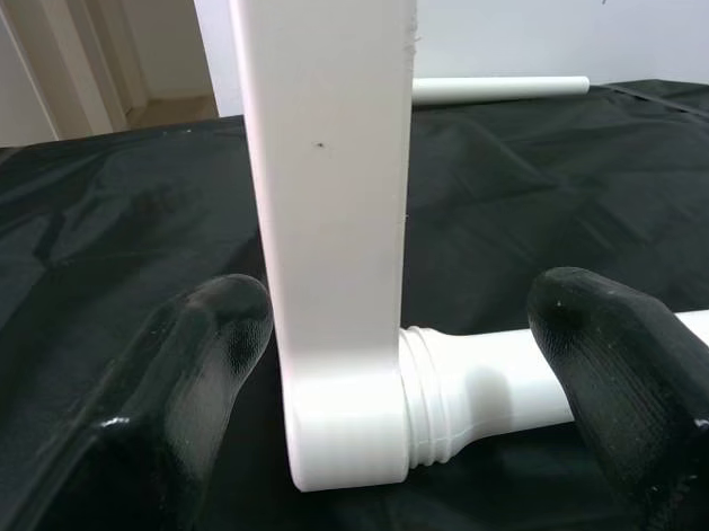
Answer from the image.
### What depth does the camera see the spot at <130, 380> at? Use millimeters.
61 millimeters

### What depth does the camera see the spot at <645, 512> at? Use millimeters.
65 millimeters

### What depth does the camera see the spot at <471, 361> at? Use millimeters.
150 millimeters

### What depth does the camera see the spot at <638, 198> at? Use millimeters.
329 millimeters

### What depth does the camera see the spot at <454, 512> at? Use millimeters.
140 millimeters

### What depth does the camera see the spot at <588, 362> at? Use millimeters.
78 millimeters

